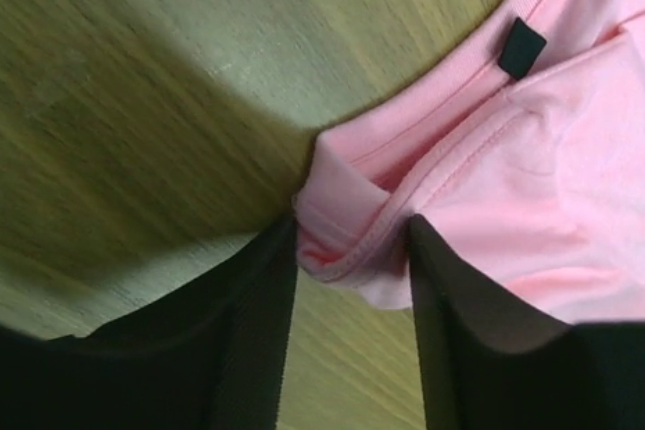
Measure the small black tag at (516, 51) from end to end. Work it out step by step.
Physical size ≈ 1.5 cm
Opposite edges: (505, 71), (531, 29)
Apparent size = √((531 - 505)² + (71 - 29)²) = 49 px
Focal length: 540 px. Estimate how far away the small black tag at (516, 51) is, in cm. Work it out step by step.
Depth = focal length · physical size / apparent size = 540 · 1.5 / 49 = 16.5 cm
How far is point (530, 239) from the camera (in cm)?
20.8
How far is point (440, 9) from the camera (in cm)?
15.3
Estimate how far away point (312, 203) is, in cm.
15.0
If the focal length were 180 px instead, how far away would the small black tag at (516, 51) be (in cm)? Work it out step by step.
Depth = focal length · physical size / apparent size = 180 · 1.5 / 49 = 5.5 cm
